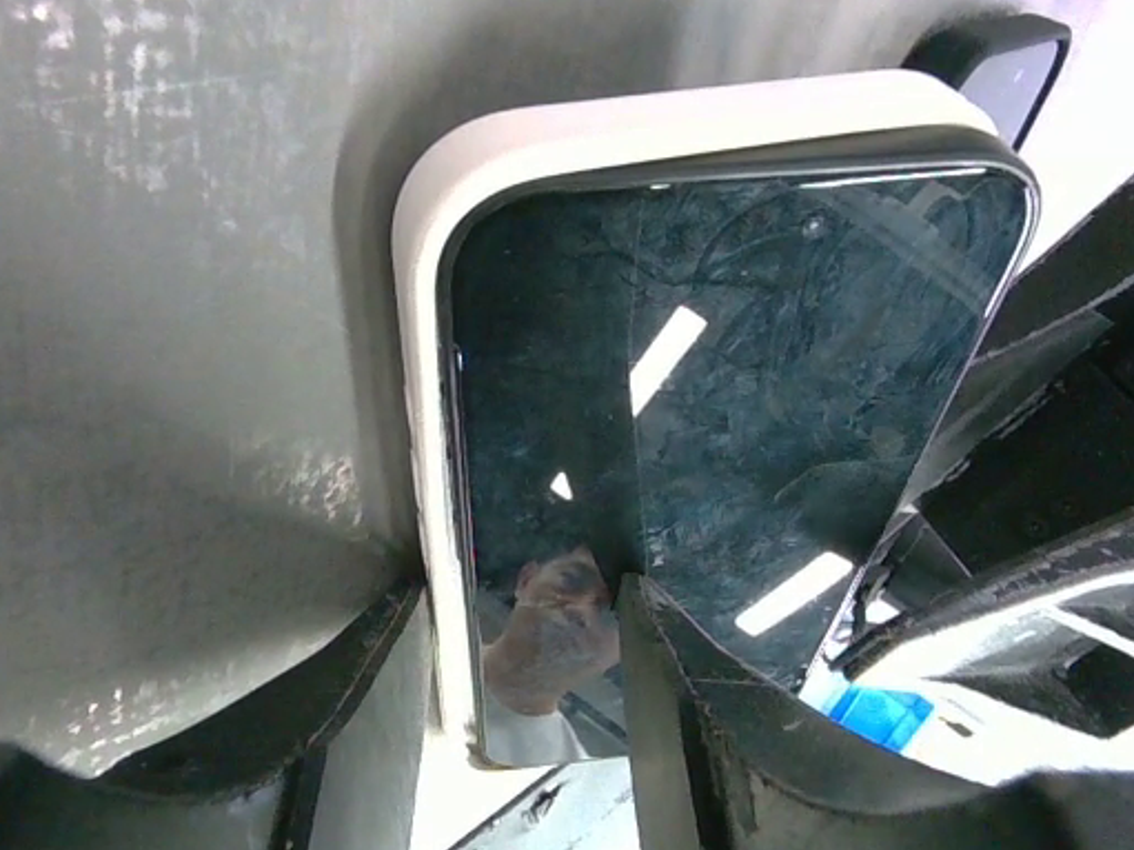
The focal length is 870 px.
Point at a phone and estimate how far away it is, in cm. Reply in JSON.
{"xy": [693, 314], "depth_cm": 10.9}
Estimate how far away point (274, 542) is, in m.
0.12
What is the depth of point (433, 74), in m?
0.09
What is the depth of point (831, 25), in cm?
14.8
